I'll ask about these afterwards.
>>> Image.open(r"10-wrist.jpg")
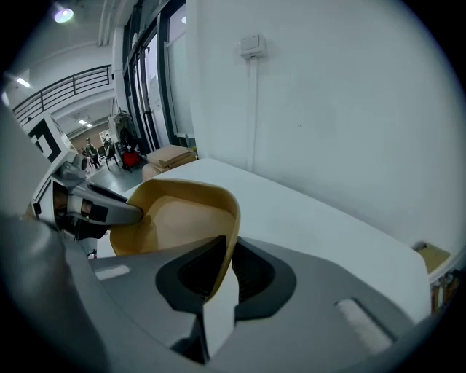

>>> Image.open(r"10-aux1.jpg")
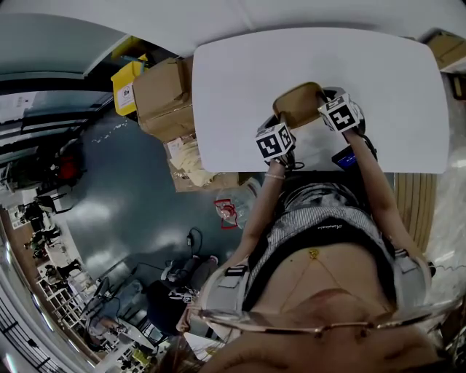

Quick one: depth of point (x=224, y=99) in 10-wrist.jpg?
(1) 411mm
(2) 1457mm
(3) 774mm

(1)

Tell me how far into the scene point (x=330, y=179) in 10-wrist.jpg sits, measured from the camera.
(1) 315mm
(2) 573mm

(1)

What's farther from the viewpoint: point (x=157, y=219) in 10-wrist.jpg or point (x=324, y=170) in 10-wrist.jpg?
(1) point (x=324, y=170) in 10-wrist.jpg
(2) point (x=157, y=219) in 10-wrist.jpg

(1)

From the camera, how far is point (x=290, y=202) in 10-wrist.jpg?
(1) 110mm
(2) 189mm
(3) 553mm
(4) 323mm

(4)

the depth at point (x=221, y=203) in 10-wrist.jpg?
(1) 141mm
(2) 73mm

(1)

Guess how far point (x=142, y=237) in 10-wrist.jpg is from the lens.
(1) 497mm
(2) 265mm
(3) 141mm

(3)

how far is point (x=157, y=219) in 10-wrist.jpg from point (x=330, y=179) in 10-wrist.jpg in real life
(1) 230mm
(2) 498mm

(2)

